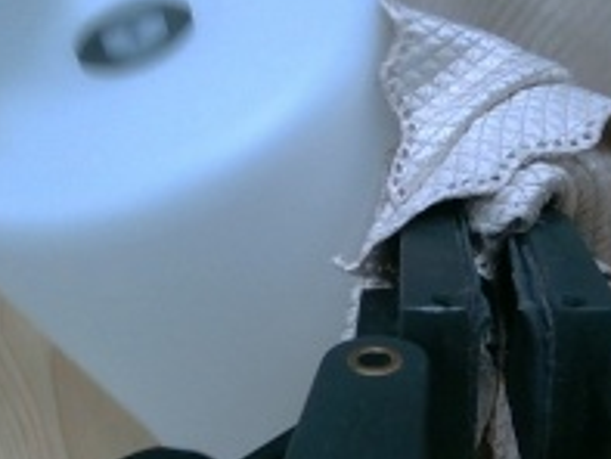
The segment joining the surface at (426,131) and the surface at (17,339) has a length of 18.7 centimeters.
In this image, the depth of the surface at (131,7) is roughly 11.8 centimeters.
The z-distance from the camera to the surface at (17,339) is 23.9 centimeters.
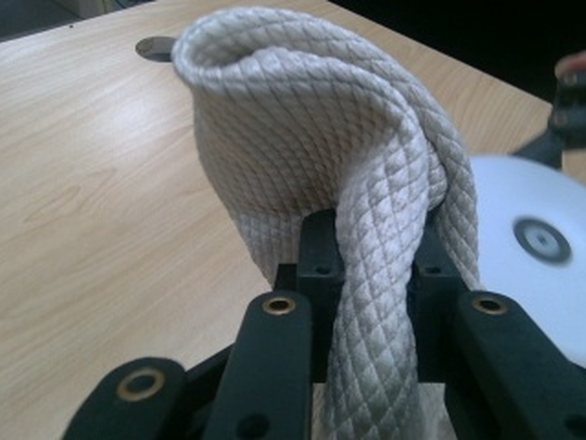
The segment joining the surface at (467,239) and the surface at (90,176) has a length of 25.1 centimeters.
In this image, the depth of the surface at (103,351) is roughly 19.9 centimeters.
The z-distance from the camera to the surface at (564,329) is 10.0 centimeters.
